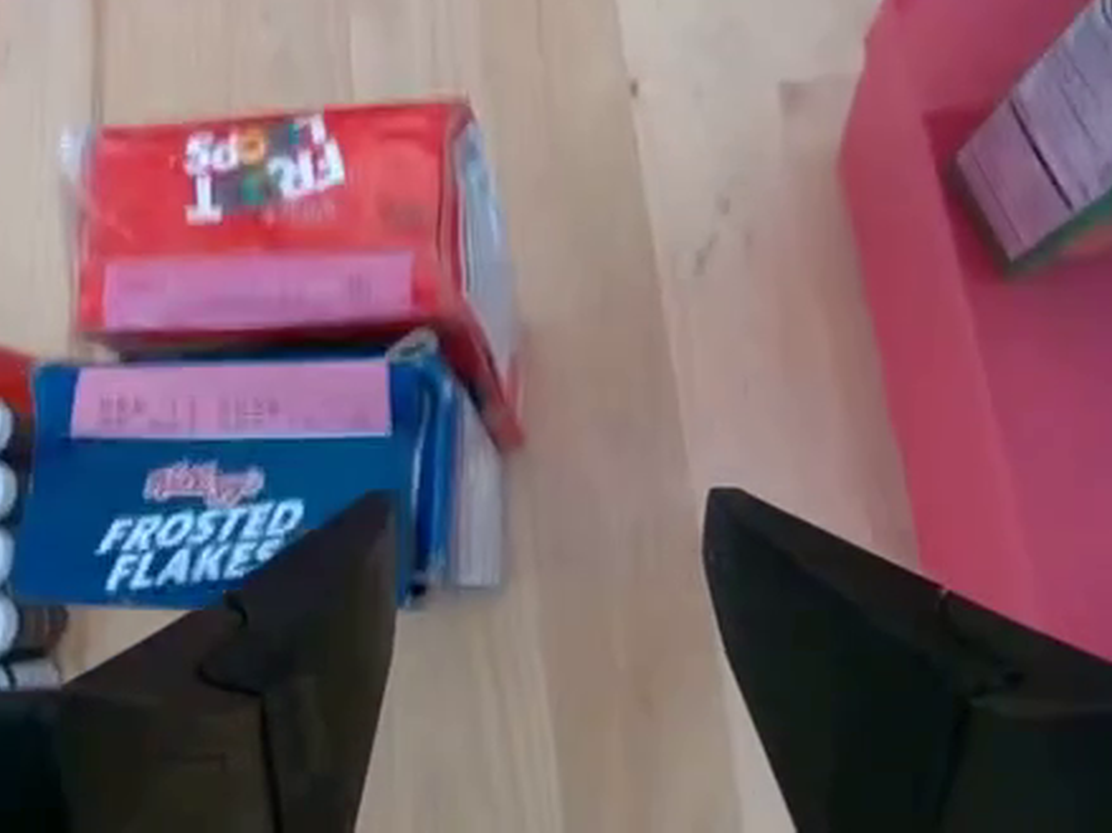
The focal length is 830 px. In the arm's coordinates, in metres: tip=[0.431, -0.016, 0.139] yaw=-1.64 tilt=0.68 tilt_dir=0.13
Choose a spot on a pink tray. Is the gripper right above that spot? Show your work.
Pink tray: at (1082, 375)
Where the gripper would land: (580, 586)
Gap right in the image ≈ 0.142 m
Gap up in the image ≈ 0.057 m
Image right, in the arm's axes = (cos(yaw), sin(yaw)) = (cos(-1.64), sin(-1.64)) = (-0.069, -0.998)
Image up, in the arm's axes = (-sin(yaw), cos(yaw)) = (0.998, -0.069)
Move = gap right * image right + gap up * image up = 0.142 * (-0.069, -0.998) + 0.057 * (0.998, -0.069) = (0.047, -0.146) m
Target = tip + move = (0.431, -0.016) + (0.047, -0.146) = (0.478, -0.162) m
Distance to move = sqrt(0.047^2 + (-0.146)^2) = 0.153 m
Lined up (within 0.02 m)? 0.153 >= 0.02, so no
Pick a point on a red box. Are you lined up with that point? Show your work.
Red box: at (300, 226)
Where the gripper would land: (580, 586)
Gap right in the image ≈ -0.042 m
Gap up in the image ≈ 0.051 m
Image right, in the arm's axes = (cos(yaw), sin(yaw)) = (cos(-1.64), sin(-1.64)) = (-0.069, -0.998)
Image up, in the arm's axes = (-sin(yaw), cos(yaw)) = (0.998, -0.069)
Move = gap right * image right + gap up * image up = -0.042 * (-0.069, -0.998) + 0.051 * (0.998, -0.069) = (0.054, 0.038) m
Target = tip + move = (0.431, -0.016) + (0.054, 0.038) = (0.485, 0.022) m
Distance to move = sqrt(0.054^2 + 0.038^2) = 0.066 m
Lined up (within 0.02 m)? 0.066 >= 0.02, so no
